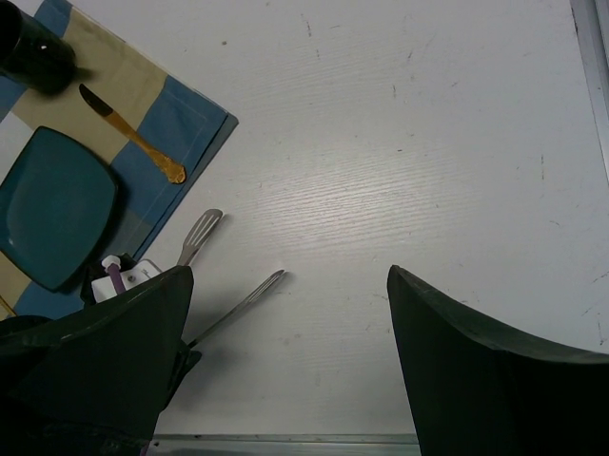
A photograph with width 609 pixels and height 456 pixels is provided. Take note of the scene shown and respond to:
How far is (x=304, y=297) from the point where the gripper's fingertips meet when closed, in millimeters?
276

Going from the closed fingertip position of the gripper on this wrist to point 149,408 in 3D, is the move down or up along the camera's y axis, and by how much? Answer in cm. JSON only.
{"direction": "down", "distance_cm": 3.5}

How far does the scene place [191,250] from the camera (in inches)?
18.02

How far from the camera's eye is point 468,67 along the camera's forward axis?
401 millimetres

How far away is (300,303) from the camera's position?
420 millimetres

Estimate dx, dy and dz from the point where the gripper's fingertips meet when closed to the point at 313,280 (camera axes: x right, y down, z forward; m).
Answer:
(0.016, 0.036, 0.270)

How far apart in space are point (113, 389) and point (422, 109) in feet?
1.329

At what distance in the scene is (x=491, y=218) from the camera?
0.381m

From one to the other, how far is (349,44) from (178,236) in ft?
1.018

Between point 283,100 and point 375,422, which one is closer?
point 375,422

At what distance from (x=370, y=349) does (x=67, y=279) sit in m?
0.392

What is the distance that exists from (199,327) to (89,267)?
14.2cm

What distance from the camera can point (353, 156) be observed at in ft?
1.383

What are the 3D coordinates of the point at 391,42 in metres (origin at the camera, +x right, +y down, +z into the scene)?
(0.099, -0.219, 0.423)

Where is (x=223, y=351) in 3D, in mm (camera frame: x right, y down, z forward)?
(-96, 139, 437)

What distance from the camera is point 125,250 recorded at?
18.85 inches

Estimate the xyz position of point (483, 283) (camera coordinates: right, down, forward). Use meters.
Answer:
(0.182, 0.051, 0.377)

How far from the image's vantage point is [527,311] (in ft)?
1.197

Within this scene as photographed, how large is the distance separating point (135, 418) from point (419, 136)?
1.263ft

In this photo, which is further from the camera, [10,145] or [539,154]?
[10,145]

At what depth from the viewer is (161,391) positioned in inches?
4.62

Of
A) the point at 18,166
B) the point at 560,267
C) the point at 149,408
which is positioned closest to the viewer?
the point at 149,408

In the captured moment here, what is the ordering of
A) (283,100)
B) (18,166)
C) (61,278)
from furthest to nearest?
(18,166), (61,278), (283,100)

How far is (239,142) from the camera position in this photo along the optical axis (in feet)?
1.499

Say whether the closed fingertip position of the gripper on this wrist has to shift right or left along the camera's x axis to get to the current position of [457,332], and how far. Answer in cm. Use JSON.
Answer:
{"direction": "right", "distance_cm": 4.3}

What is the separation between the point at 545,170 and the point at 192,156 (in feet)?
1.306

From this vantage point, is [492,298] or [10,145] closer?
[492,298]
